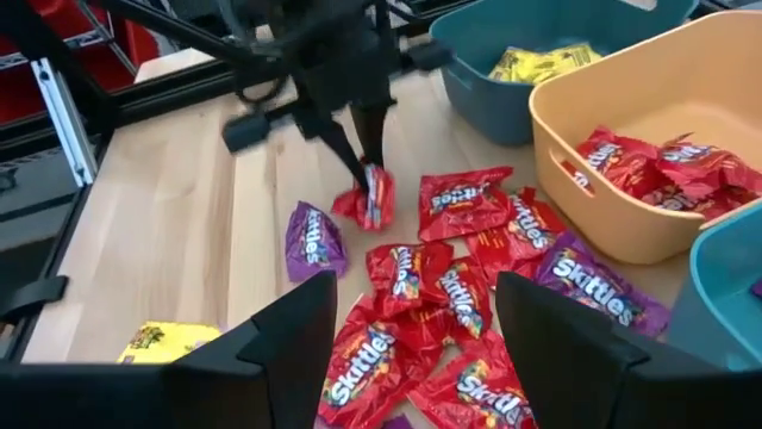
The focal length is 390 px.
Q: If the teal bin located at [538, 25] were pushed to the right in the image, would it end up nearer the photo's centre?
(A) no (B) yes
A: (A)
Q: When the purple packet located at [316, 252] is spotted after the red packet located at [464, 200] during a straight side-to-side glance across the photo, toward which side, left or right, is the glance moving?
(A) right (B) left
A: (B)
